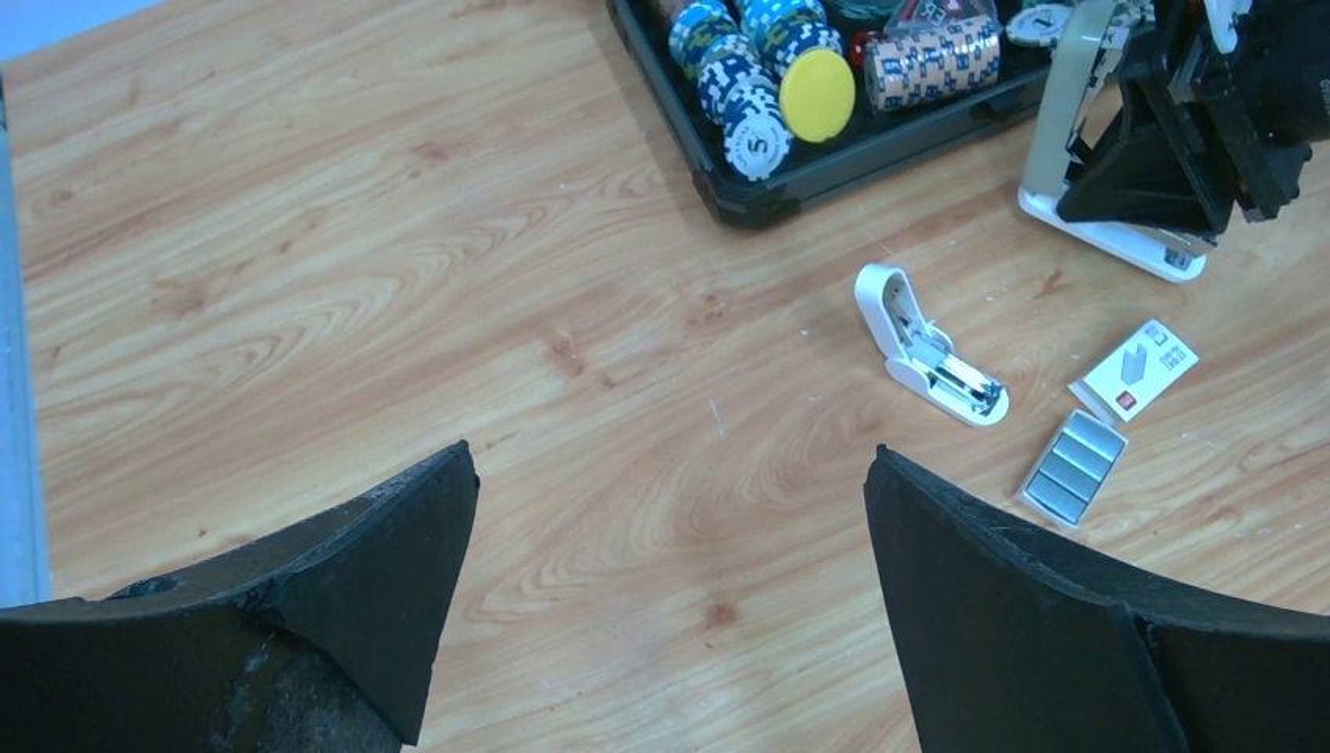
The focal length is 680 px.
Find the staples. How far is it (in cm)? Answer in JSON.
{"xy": [1076, 466], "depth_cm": 33.9}
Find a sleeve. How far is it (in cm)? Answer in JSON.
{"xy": [1131, 369], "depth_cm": 34.7}
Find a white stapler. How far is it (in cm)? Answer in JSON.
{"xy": [926, 345], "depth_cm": 35.9}
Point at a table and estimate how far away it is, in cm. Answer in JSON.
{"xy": [314, 234], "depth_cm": 44.3}
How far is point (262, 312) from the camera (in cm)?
42.8
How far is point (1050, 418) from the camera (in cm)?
36.0
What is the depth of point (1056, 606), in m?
0.076
